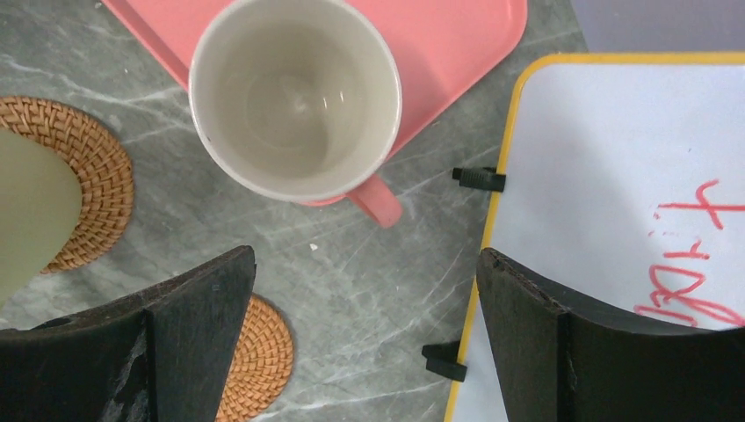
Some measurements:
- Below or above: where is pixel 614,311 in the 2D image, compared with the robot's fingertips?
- Below.
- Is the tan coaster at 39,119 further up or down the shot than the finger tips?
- Up.
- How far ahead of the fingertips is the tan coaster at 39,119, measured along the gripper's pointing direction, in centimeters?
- 8.7 centimeters.
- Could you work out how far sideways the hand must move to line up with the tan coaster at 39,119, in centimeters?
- Left 17.9 centimeters.
